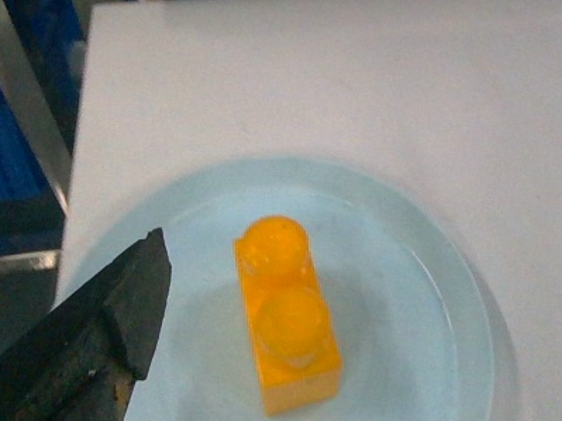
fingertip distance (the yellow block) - 10.8 cm
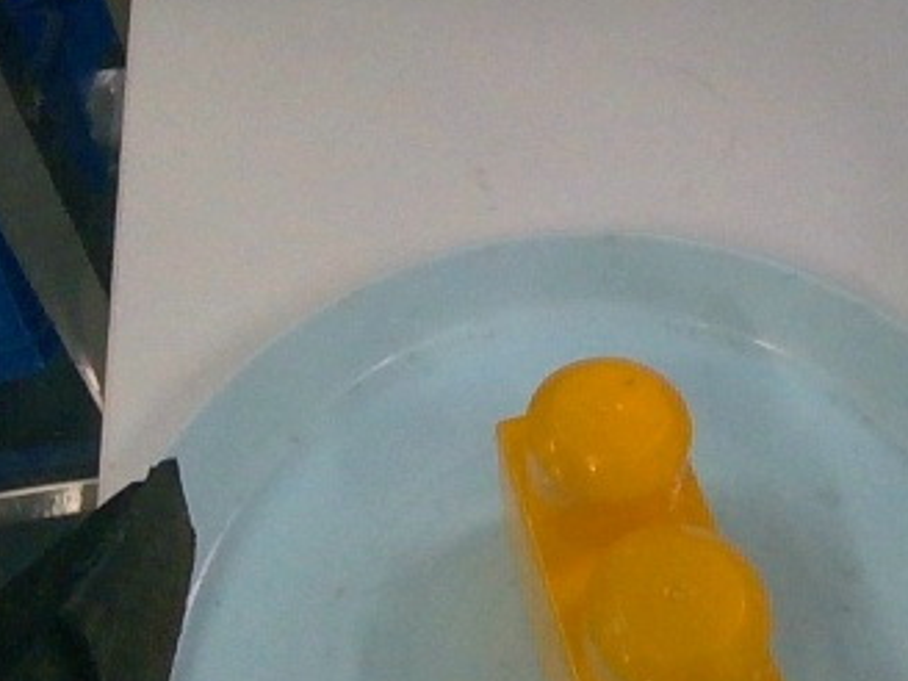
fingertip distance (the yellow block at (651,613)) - 5.6 cm
